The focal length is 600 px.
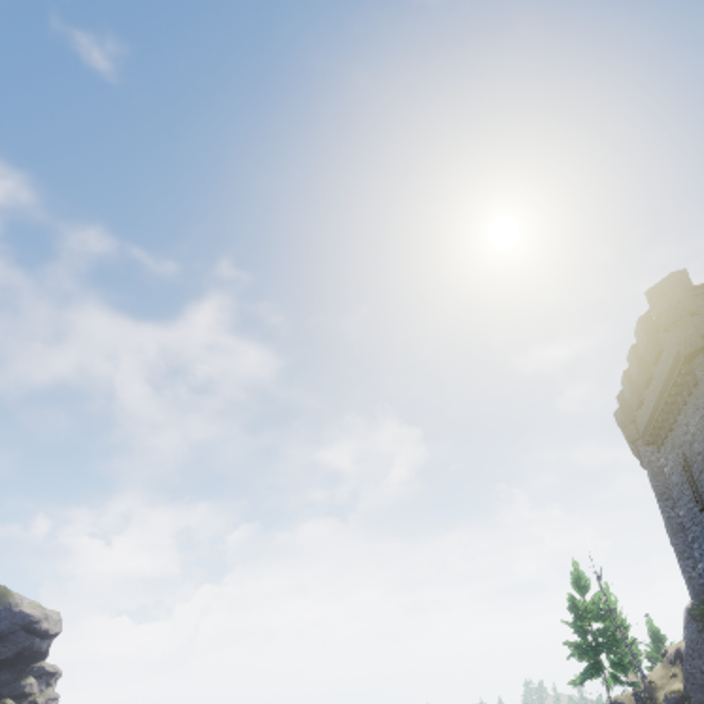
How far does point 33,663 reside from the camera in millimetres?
78403

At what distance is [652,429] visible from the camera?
28659 mm

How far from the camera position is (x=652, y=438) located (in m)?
29.4

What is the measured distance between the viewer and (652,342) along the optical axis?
970 inches

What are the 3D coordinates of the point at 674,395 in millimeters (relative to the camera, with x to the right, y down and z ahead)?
(13902, 1964, 24593)

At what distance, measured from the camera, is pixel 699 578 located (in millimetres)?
42371

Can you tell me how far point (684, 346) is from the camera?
22.2m

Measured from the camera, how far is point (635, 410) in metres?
29.7

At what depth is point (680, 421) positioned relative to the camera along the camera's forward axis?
998 inches

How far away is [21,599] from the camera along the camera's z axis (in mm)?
78968

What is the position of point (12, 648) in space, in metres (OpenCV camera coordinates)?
(-42.15, 37.70, 75.05)

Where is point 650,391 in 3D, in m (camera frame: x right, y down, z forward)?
(14.26, 2.01, 27.42)
